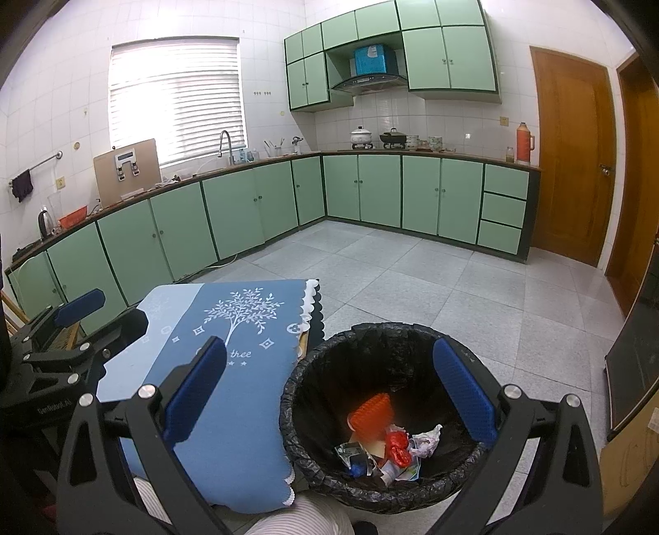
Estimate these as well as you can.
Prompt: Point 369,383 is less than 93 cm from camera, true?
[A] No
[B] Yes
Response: B

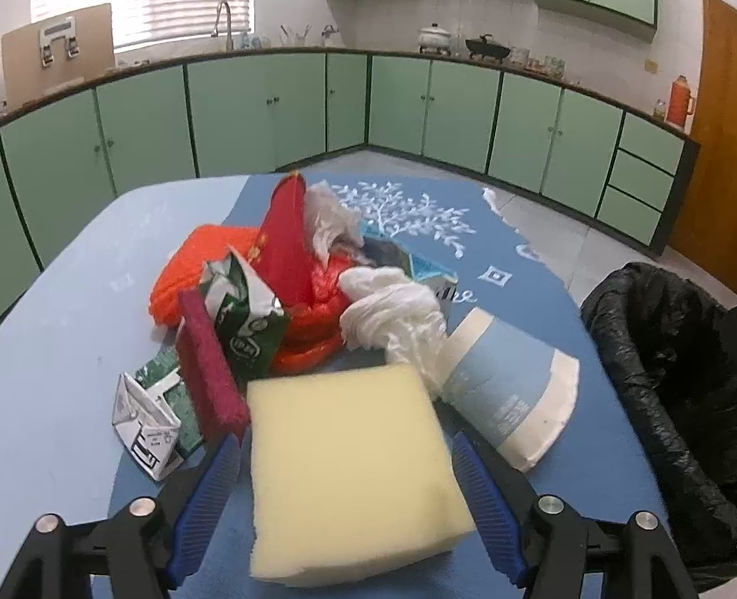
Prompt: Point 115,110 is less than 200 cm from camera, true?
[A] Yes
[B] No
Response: A

